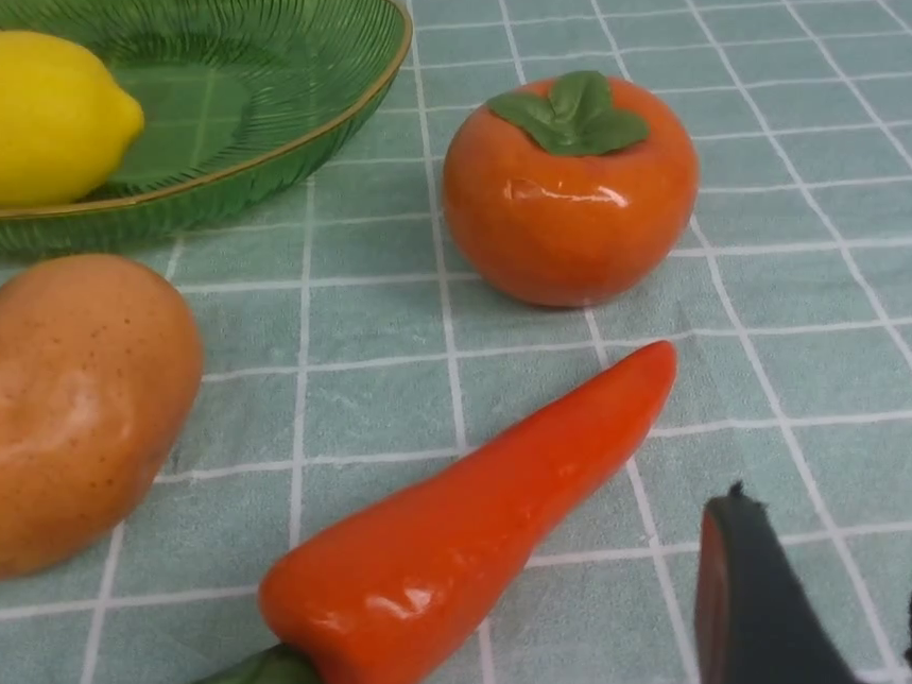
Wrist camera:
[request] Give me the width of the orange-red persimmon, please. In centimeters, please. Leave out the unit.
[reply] 8.3
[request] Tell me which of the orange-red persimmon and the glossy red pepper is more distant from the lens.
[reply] orange-red persimmon
